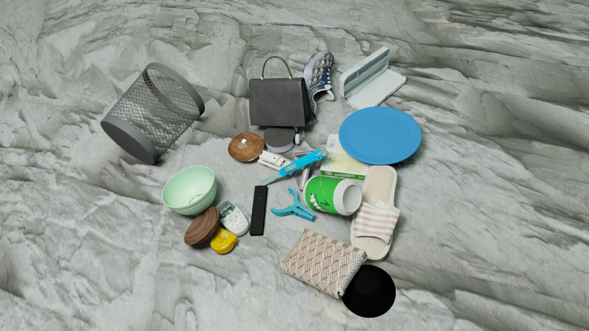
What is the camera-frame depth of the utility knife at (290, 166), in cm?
114.5
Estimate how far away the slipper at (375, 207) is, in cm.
104.2
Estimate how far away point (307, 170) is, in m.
1.134
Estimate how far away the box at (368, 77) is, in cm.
130.3
